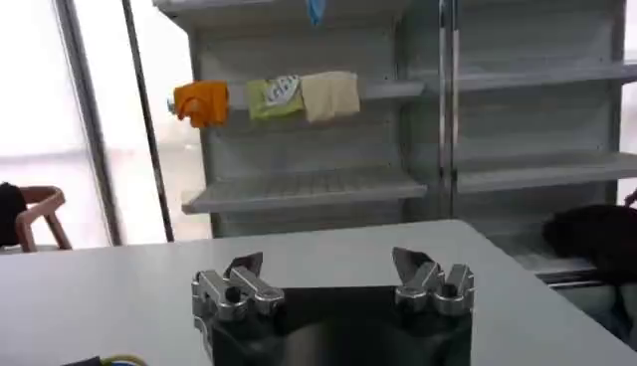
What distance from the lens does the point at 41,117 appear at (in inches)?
69.08

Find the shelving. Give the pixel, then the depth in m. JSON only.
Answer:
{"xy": [299, 178], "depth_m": 1.429}

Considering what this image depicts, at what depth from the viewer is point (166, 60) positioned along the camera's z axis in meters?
1.649

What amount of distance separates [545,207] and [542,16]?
35.53 inches

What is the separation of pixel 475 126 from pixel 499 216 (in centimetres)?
45.9

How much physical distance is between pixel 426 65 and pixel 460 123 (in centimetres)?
51.6

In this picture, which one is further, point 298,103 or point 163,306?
point 298,103

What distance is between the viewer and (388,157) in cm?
154.3

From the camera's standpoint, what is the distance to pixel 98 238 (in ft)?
6.263

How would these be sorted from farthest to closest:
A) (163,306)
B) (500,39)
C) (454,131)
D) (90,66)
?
(90,66)
(500,39)
(454,131)
(163,306)

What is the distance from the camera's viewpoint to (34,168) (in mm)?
1818

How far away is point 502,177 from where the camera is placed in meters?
1.227

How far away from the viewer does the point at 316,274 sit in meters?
0.485

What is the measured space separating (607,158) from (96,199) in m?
2.596

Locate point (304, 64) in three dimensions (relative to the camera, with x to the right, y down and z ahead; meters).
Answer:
(-0.076, -0.562, 1.481)

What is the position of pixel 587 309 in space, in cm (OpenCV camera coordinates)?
(97.1, 44.5, 116.6)

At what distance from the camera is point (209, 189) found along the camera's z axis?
1394 mm

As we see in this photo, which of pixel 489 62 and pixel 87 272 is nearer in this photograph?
pixel 87 272
